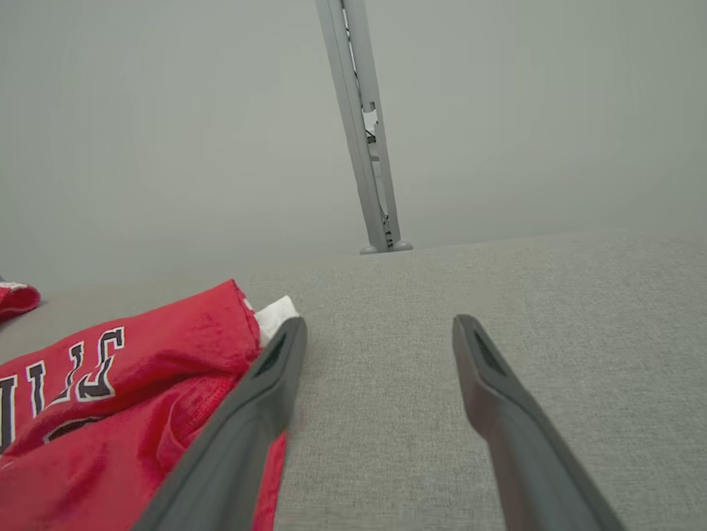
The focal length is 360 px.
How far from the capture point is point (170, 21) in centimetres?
60.7

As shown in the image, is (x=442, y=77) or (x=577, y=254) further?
(x=442, y=77)

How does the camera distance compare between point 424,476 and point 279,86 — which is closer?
point 424,476

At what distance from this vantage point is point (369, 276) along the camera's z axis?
0.39 metres

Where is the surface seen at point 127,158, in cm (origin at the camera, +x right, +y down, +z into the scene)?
(-43.1, -20.4, 73.1)

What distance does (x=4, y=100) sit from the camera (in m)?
0.71

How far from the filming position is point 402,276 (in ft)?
1.24

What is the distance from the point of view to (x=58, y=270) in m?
0.90

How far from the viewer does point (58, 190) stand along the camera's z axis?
79.0cm

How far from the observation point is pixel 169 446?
180 mm

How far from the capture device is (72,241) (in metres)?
0.85

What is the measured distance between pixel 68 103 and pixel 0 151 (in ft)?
0.70

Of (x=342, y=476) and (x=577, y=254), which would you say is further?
(x=577, y=254)

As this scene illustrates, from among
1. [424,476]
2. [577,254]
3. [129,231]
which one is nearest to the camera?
[424,476]

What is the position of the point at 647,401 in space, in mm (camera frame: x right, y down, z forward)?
(176, 81, 197)

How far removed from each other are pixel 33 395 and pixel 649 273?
486 mm

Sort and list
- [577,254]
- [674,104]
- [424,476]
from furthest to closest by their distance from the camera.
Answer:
[674,104] > [577,254] > [424,476]

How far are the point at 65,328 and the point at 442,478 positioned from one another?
0.47m

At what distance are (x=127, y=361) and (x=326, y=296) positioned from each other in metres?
0.19

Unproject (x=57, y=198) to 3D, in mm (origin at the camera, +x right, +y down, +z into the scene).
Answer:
(-621, -141, 799)

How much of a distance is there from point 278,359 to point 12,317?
630mm

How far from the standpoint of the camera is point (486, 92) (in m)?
0.59

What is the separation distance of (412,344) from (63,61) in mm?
780
